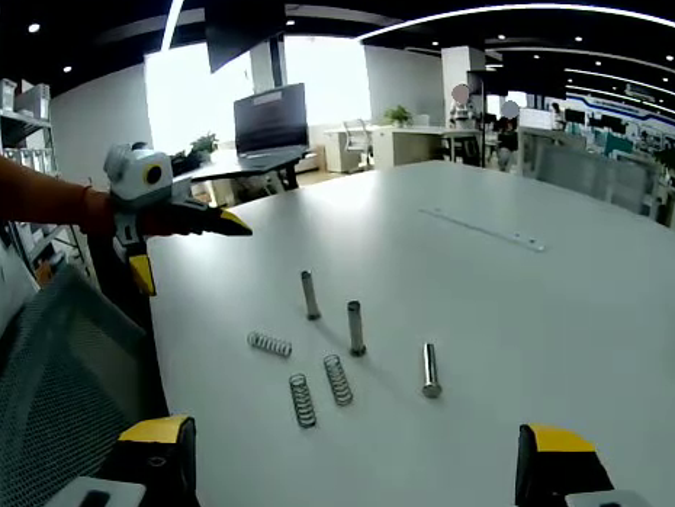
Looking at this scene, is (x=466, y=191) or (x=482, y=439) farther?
(x=466, y=191)

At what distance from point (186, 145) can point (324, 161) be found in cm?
220.5

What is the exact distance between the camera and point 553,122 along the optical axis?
7.200 ft

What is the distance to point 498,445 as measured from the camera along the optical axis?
0.178 meters

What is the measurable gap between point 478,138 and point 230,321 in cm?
447.6

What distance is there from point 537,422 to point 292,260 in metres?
0.411

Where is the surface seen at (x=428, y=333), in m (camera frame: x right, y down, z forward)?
(0.097, 0.084, 0.309)

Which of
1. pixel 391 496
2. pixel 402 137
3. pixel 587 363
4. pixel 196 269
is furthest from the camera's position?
pixel 402 137

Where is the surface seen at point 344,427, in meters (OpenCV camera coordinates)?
(0.005, 0.138, 0.217)

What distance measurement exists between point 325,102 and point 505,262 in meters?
4.838

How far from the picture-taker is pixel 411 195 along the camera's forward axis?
0.789 metres

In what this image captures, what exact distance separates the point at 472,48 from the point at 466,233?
6093mm

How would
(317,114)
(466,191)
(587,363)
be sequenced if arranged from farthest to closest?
(317,114), (466,191), (587,363)

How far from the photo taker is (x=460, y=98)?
3.826m

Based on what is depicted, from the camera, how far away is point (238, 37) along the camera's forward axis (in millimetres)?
858

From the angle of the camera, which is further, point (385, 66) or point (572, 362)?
point (385, 66)

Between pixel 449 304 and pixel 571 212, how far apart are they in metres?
0.566

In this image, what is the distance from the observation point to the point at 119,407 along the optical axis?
0.707 feet

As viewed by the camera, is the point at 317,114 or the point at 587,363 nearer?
the point at 587,363

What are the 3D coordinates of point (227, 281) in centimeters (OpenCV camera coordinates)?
(-17.3, 4.1, 46.0)

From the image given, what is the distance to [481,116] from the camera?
3.518m

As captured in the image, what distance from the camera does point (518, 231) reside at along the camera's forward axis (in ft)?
1.737

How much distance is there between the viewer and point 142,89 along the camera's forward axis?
3.053 m
